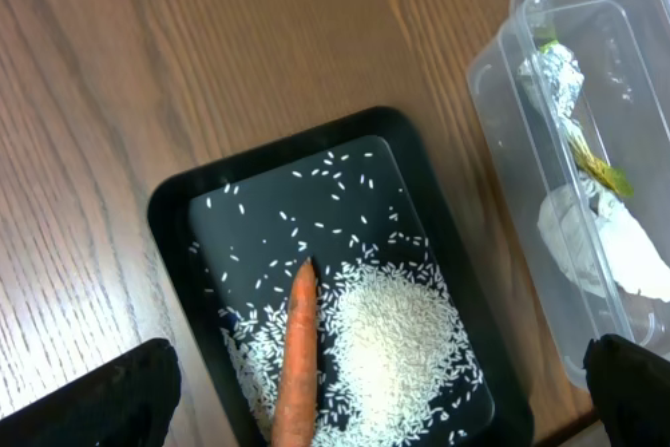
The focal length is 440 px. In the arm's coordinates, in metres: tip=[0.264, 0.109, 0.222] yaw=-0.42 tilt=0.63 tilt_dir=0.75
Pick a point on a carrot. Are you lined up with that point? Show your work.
Carrot: pixel (298, 386)
Where the gripper would land if lowered vertically: (291, 290)
Gap right in the image ≈ 0.006 m
Gap up in the image ≈ -0.062 m
Image right, in the arm's axes = (cos(yaw), sin(yaw)) = (cos(-0.42), sin(-0.42)) = (0.913, -0.408)
Image up, in the arm's axes = (-sin(yaw), cos(yaw)) = (0.408, 0.913)
Move = gap right × image right + gap up × image up = 0.006 × (0.913, -0.408) + (-0.062) × (0.408, 0.913) = (-0.020, -0.059) m
New position = tip + move = (0.264, 0.109) + (-0.020, -0.059) = (0.244, 0.050) m
Distance to move = √((-0.020)² + (-0.059)²) = 0.062 m
Lined up (within 0.02 m)? 0.062 ≥ 0.02, so no
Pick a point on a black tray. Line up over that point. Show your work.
Black tray: pixel (375, 131)
Where the gripper would land if lowered vertically: (291, 290)
Gap right in the image ≈ 0.060 m
Gap up in the image ≈ 0.119 m
Image right, in the arm's axes = (cos(yaw), sin(yaw)) = (cos(-0.42), sin(-0.42)) = (0.913, -0.408)
Image up, in the arm's axes = (-sin(yaw), cos(yaw)) = (0.408, 0.913)
Move = gap right × image right + gap up × image up = 0.060 × (0.913, -0.408) + 0.119 × (0.408, 0.913) = (0.103, 0.084) m
New position = tip + move = (0.264, 0.109) + (0.103, 0.084) = (0.367, 0.193) m
Distance to move = √(0.103² + 0.084²) = 0.133 m
Already lined up (within 0.02 m)? 0.133 ≥ 0.02, so no
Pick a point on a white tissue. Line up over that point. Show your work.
White tissue: pixel (642, 273)
Where the gripper would land if lowered vertically: (291, 290)
Gap right in the image ≈ 0.272 m
Gap up in the image ≈ 0.012 m
Image right, in the arm's axes = (cos(yaw), sin(yaw)) = (cos(-0.42), sin(-0.42)) = (0.913, -0.408)
Image up, in the arm's axes = (-sin(yaw), cos(yaw)) = (0.408, 0.913)
Move = gap right × image right + gap up × image up = 0.272 × (0.913, -0.408) + 0.012 × (0.408, 0.913) = (0.253, -0.100) m
New position = tip + move = (0.264, 0.109) + (0.253, -0.100) = (0.517, 0.009) m
Distance to move = √(0.253² + (-0.100)²) = 0.272 m
Already lined up (within 0.02 m)? 0.272 ≥ 0.02, so no
